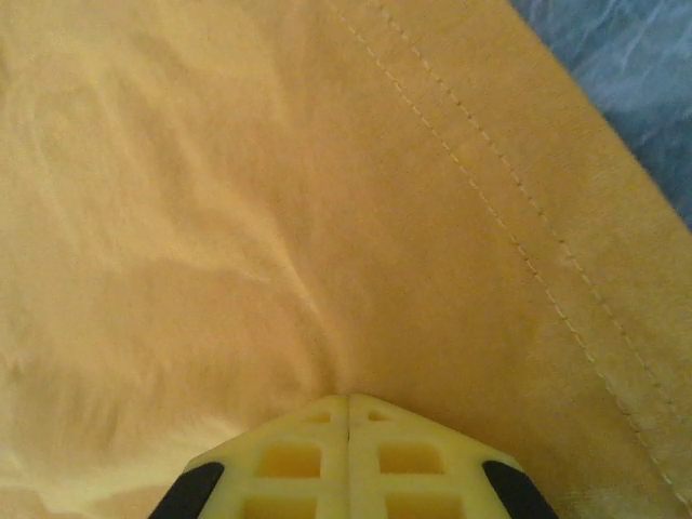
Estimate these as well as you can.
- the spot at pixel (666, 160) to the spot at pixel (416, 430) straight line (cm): 6
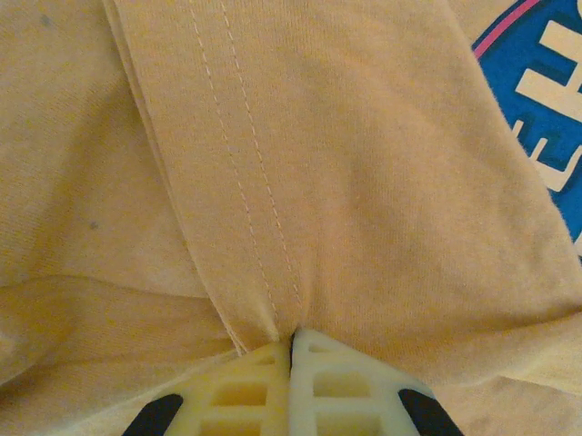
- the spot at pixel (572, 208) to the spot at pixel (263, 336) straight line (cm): 9
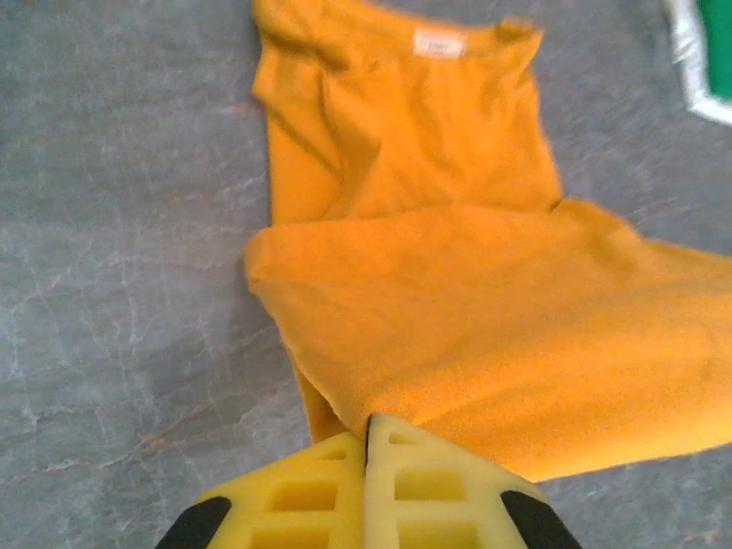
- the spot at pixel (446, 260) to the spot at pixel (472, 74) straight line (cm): 17
